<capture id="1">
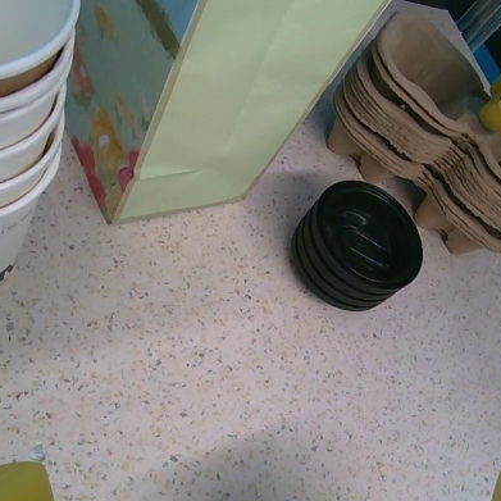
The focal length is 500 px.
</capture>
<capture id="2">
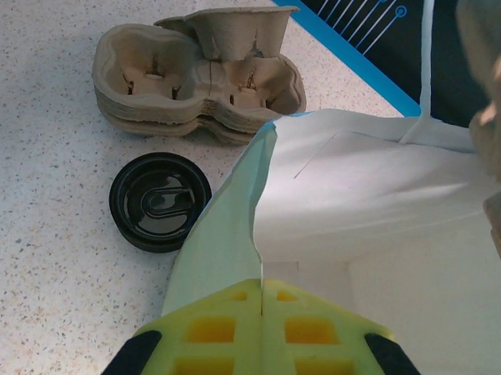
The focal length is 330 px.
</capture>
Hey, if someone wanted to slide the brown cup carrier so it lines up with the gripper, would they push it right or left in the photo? right
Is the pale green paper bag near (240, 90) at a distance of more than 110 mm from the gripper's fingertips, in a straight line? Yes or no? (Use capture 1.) Yes
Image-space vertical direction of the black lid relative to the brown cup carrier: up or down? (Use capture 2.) down
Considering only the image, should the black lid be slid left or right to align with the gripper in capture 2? right
